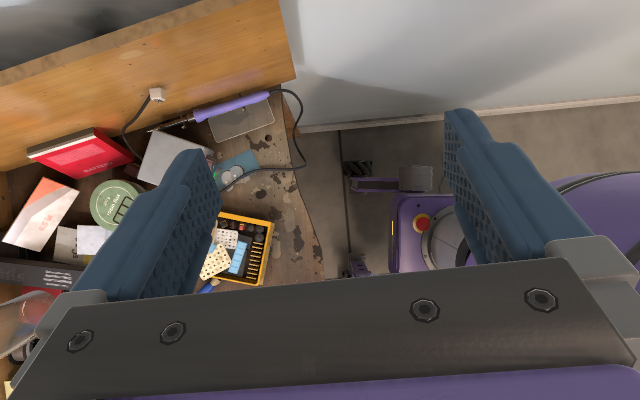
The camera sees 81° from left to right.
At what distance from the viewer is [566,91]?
991mm

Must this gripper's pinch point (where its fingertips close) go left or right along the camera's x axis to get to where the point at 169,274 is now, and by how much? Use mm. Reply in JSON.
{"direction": "left", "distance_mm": 48}

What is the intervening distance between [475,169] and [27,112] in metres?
0.397

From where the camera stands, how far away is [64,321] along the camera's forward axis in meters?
0.072

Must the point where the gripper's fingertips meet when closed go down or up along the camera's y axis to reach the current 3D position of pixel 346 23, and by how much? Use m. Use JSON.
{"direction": "up", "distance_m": 0.170}

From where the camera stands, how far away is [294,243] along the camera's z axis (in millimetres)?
526

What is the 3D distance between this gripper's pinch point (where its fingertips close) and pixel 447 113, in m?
0.050

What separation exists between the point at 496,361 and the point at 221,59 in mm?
366

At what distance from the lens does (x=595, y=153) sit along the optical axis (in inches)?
50.20

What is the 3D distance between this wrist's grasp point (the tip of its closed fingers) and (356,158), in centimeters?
113.5

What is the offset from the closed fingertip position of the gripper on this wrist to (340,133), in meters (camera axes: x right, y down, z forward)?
(0.068, -0.210, 1.115)

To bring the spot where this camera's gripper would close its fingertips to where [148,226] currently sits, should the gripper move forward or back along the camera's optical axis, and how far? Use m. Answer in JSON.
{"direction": "back", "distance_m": 0.042}

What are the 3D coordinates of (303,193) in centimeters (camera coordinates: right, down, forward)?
(-5.7, -2.2, 128.2)

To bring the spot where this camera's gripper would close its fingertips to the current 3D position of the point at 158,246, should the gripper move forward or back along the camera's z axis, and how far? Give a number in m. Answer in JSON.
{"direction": "back", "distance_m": 0.047}

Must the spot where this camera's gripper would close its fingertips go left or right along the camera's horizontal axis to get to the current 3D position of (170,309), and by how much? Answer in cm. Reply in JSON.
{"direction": "left", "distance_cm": 3.0}

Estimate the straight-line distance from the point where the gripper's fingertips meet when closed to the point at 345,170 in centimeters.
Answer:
105.8

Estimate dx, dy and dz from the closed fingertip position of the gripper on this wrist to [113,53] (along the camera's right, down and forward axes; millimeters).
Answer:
(-158, -94, 129)

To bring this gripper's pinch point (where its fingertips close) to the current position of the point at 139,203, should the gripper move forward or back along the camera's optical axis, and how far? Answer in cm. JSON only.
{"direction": "back", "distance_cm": 3.1}

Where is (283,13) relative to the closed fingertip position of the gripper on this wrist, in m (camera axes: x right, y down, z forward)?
(-0.036, -0.162, 0.203)

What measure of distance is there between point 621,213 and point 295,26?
34.1 centimetres
